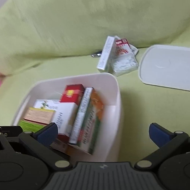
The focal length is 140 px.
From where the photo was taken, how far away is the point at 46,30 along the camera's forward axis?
1.968 feet

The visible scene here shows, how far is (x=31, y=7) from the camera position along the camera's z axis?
0.52 metres

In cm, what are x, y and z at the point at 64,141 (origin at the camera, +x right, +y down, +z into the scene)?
(-6.6, 10.1, 28.9)

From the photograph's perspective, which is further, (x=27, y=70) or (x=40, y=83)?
(x=27, y=70)

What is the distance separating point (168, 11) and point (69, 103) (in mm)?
452

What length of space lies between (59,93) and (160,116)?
290mm

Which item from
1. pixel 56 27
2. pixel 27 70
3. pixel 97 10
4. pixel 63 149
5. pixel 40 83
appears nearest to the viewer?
pixel 63 149

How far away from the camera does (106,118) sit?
368 mm

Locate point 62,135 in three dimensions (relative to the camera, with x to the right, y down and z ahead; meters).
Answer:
(-0.063, 0.078, 0.263)

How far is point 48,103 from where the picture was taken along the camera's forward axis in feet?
1.25

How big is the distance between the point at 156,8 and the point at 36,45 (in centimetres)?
61.5

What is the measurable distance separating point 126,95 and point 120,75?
91 millimetres

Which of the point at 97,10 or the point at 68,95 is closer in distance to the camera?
the point at 68,95

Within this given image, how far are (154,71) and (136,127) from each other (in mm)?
205

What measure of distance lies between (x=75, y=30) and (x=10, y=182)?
607 millimetres

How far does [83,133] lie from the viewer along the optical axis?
282 mm

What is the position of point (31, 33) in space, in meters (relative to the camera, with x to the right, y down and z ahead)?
(-0.345, -0.322, 0.643)

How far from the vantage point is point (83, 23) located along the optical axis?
1.702 feet

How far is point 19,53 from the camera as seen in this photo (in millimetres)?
758

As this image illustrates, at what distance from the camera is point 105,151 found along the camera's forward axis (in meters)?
0.31

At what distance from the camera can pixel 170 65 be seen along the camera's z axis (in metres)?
0.41

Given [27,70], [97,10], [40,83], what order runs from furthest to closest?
1. [27,70]
2. [97,10]
3. [40,83]

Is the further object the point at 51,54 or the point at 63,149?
the point at 51,54
